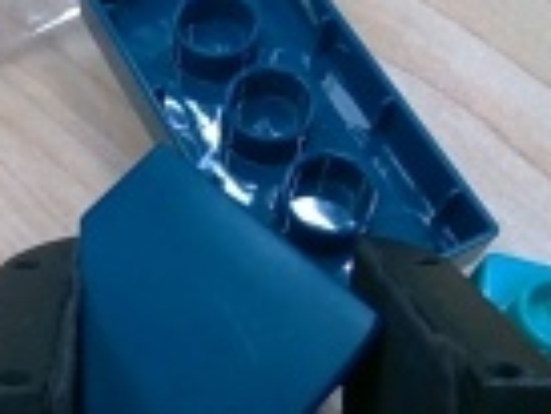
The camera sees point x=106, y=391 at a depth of 8.1 cm.
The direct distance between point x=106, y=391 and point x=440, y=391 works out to 3.1 cm.
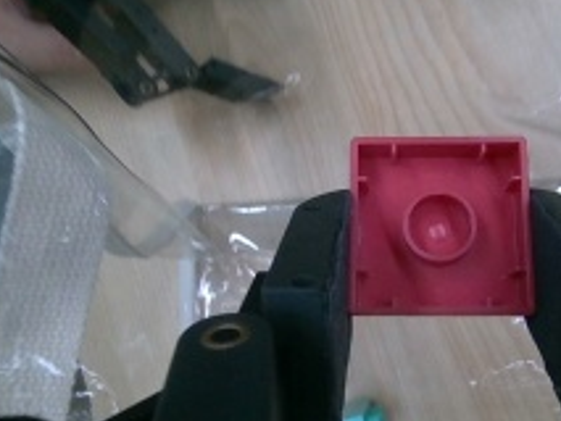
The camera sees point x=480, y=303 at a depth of 9.6 cm.
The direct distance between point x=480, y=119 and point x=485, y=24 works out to 5.4 cm.
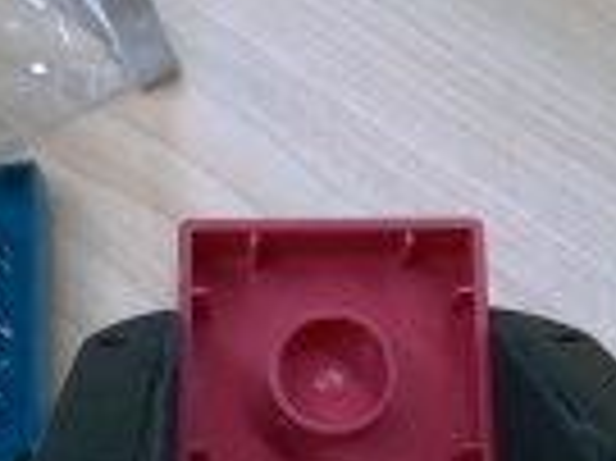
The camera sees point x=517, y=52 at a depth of 22.4 cm.
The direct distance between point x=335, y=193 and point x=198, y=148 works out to 3.2 cm.
